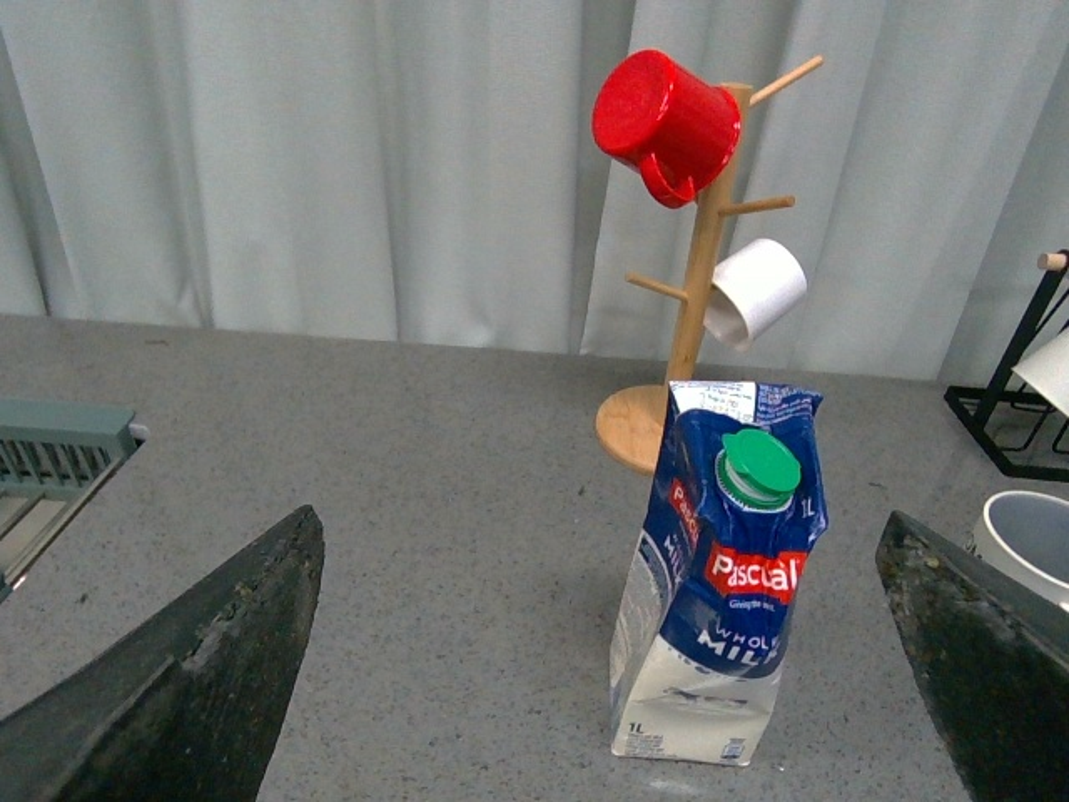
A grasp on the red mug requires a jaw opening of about 64 mm.
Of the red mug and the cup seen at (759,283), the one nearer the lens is the red mug.
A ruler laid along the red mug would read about 93 mm.
